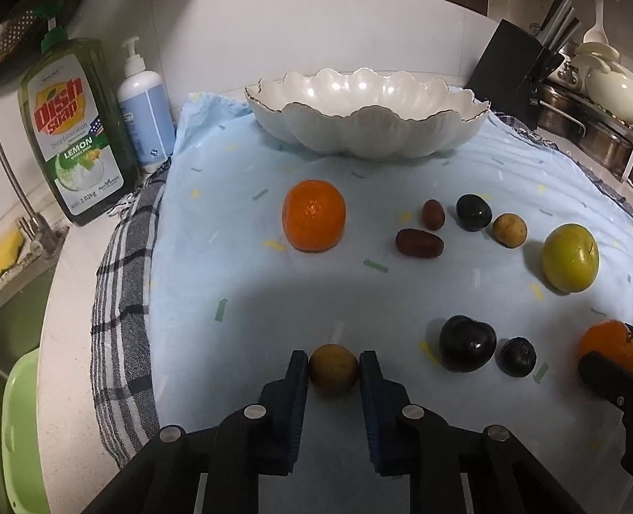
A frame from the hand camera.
depth of the small brown longan located at (333, 369)
a. 11.0 cm
b. 6.7 cm
Answer: a
Tell me how much more distant the point at (111, 256) is than the point at (264, 280).
a. 4.9 cm
b. 0.9 cm
c. 2.8 cm
d. 1.6 cm
Answer: c
In terms of distance to the camera, which is greater: the point at (157, 298) or the point at (442, 109)?
a. the point at (157, 298)
b. the point at (442, 109)
Answer: b
